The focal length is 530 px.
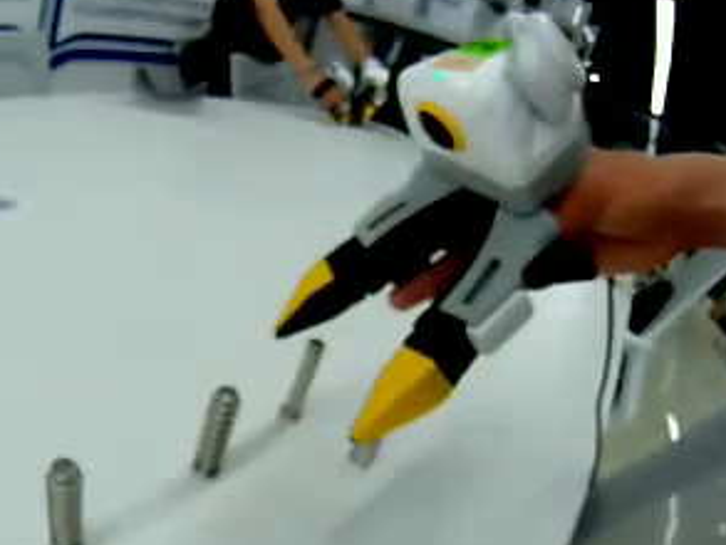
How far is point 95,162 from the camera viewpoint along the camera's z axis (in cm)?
64.7

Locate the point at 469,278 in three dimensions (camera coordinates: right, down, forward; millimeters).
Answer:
(47, 2, 230)

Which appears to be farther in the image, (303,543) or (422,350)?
(303,543)

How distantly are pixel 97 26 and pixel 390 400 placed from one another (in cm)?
246.4

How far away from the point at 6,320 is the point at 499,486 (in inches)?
14.60

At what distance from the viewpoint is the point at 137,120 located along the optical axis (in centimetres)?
93.8

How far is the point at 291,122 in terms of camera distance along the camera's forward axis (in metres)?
1.368

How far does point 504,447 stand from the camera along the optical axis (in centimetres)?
39.1

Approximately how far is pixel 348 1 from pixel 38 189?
100.61 inches

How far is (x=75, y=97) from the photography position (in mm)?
1018

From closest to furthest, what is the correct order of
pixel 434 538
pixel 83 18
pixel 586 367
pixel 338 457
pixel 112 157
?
pixel 434 538, pixel 338 457, pixel 586 367, pixel 112 157, pixel 83 18

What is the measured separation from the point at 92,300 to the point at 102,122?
0.637m

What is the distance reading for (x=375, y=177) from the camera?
1.063m

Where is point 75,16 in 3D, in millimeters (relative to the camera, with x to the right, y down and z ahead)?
(-1167, -1213, 1895)

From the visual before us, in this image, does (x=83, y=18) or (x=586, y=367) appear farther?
(x=83, y=18)

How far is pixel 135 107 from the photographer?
1.037 meters

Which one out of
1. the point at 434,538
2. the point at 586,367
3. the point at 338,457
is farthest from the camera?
the point at 586,367

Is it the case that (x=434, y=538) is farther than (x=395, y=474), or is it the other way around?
(x=395, y=474)

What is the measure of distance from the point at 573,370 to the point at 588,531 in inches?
9.34

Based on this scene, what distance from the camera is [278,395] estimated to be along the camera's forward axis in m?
0.345

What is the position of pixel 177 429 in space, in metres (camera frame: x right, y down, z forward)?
(-0.107, 0.091, 0.282)

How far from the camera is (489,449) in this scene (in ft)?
1.249

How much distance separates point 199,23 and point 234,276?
2.535 meters
